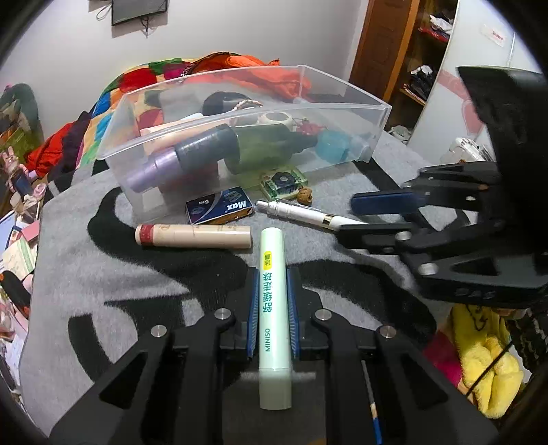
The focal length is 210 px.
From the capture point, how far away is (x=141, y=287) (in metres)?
0.112

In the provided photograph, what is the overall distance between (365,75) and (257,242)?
7.898 feet

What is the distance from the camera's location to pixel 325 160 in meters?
0.201

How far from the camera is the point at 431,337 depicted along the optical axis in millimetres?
100

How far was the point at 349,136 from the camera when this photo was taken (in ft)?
0.611

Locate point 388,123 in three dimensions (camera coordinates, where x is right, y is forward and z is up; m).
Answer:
(0.854, 1.288, 0.732)

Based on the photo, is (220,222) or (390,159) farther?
(390,159)

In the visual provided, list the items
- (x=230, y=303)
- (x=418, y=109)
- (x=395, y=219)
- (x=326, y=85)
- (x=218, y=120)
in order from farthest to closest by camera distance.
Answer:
(x=418, y=109) > (x=326, y=85) > (x=395, y=219) > (x=218, y=120) > (x=230, y=303)

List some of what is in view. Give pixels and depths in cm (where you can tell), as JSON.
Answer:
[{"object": "beige tube", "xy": [195, 236], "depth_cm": 12.9}, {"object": "clear plastic bin", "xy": [240, 118]}, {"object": "small brown nut", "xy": [305, 197], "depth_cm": 16.7}, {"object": "blue Max box", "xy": [219, 205], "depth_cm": 15.4}, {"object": "pen", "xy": [298, 212], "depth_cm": 15.5}, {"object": "pale green MINISO tube", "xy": [273, 308], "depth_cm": 9.8}]

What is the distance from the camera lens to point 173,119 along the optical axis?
0.747ft

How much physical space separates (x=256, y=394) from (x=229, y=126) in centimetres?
15.7

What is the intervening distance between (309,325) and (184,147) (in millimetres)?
121

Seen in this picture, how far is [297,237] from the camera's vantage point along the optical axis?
150mm

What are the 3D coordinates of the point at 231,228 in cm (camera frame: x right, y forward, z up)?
(-2.8, 13.5, -0.5)

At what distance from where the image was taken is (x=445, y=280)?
0.067m

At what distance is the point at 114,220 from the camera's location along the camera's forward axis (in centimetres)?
14.3

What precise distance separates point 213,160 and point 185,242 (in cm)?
6.0

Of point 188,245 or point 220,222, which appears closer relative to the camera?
point 188,245
